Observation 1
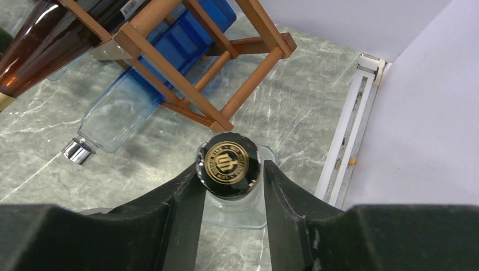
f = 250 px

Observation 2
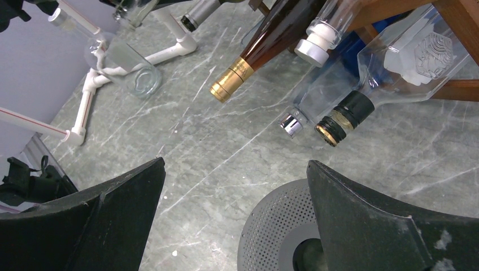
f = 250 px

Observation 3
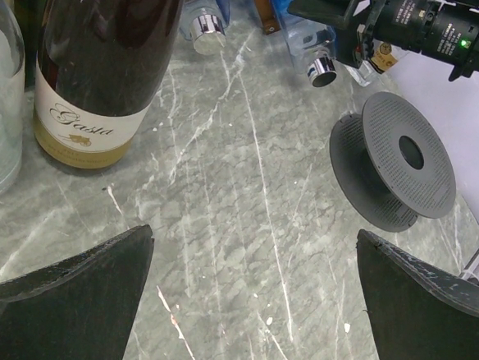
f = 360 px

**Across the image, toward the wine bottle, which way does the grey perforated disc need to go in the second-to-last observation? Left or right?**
Right

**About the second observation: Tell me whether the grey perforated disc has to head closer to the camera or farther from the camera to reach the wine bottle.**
Closer

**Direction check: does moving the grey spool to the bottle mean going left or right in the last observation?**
Left

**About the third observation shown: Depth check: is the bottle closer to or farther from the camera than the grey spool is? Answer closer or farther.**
Closer

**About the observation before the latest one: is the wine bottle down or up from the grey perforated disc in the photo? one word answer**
Up

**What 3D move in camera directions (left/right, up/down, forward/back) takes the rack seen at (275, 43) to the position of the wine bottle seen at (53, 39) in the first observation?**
Left by 24.8 cm, up by 1.3 cm and forward by 1.8 cm

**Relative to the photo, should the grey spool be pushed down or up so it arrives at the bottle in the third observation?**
Up

